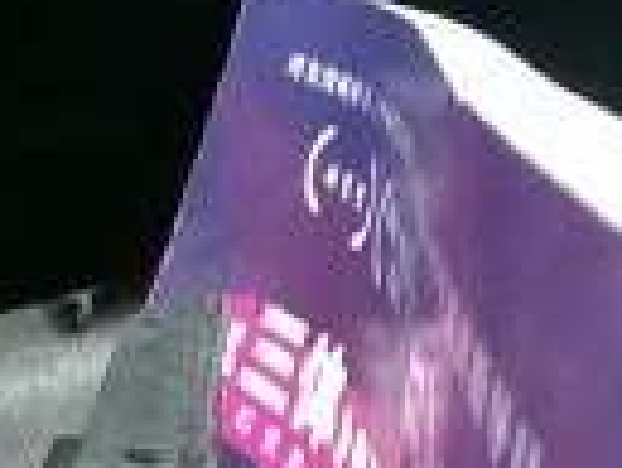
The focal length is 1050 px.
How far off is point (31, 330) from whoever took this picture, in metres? It's roughly 1.645 m from the lens.
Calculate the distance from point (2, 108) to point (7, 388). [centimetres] roughly 43.6 cm
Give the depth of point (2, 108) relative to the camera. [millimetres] Its depth is about 1313 mm.
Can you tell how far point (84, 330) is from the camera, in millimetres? Close to 1642 mm.
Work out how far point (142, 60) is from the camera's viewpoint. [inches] That's 54.5 in.
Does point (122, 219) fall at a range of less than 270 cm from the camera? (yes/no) Yes
